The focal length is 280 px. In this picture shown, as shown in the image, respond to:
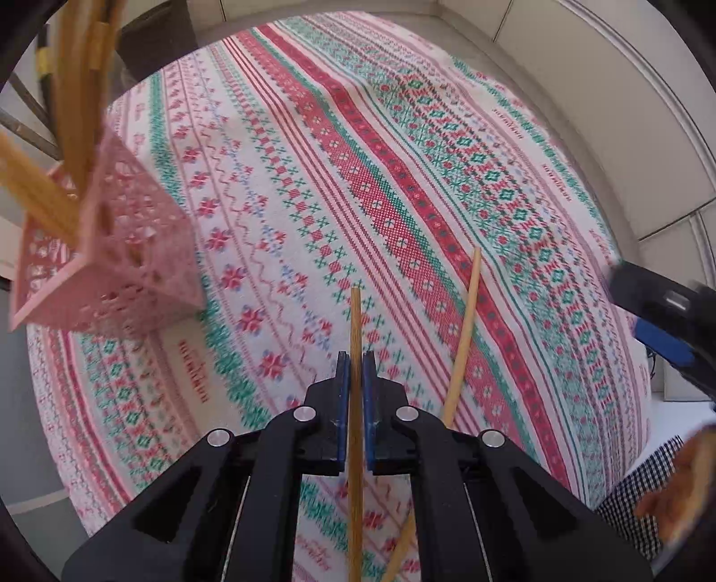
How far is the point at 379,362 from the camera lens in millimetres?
143

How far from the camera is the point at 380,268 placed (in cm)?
15.4

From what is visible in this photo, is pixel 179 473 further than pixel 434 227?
No

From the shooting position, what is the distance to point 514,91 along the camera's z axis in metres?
0.207

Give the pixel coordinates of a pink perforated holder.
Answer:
(112,251)

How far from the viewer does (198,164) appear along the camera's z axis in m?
0.165

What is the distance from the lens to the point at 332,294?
150 millimetres

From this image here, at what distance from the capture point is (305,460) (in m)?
0.062

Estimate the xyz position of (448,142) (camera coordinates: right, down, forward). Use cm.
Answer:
(6.8, -11.3, 17.8)

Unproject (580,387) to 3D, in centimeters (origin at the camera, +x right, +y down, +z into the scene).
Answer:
(16.3, 7.0, 14.4)

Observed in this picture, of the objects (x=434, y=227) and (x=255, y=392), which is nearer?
(x=255, y=392)

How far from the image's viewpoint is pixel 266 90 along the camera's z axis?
17.5cm

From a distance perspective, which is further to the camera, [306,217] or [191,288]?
[306,217]

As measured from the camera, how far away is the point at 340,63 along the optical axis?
0.604 ft

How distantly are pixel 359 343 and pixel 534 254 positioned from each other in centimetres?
13.7

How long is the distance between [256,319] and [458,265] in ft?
0.397

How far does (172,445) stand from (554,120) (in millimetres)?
982

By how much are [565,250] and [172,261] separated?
0.848 ft

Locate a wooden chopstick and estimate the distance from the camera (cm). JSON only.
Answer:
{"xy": [356, 323], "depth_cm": 13.0}
